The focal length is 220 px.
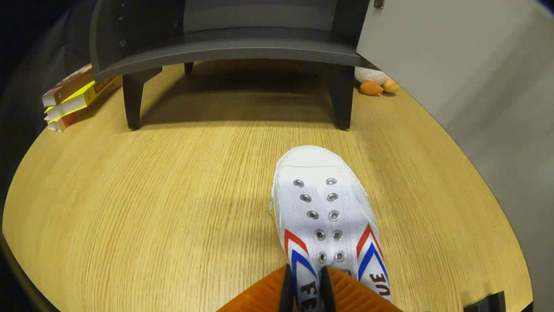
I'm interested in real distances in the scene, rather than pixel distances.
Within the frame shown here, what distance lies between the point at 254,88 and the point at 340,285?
0.366 meters

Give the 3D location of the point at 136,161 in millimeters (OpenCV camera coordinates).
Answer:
(-181, 2, 241)

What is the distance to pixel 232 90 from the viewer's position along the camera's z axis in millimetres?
371

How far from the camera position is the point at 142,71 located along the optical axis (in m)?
0.248

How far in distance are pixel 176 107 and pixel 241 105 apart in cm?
10.9

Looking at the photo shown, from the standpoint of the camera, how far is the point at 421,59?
4.54 inches

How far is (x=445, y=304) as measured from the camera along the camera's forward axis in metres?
0.114

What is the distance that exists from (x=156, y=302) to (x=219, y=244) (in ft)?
0.302

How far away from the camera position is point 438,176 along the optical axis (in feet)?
0.782

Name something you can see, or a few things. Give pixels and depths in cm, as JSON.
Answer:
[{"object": "wood floor", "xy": [142, 198], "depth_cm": 20.2}]

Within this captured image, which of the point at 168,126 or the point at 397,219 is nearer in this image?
the point at 397,219

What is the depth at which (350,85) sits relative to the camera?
0.263 meters

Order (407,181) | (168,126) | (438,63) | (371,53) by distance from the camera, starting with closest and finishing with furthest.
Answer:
(438,63), (371,53), (407,181), (168,126)

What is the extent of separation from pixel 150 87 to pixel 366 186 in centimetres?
47.0

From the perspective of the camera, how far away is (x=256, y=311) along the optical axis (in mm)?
79

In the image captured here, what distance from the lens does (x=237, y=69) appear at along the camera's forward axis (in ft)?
1.493

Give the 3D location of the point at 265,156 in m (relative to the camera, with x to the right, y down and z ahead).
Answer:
(-0.013, 0.000, 0.251)

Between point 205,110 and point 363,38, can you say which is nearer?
point 363,38
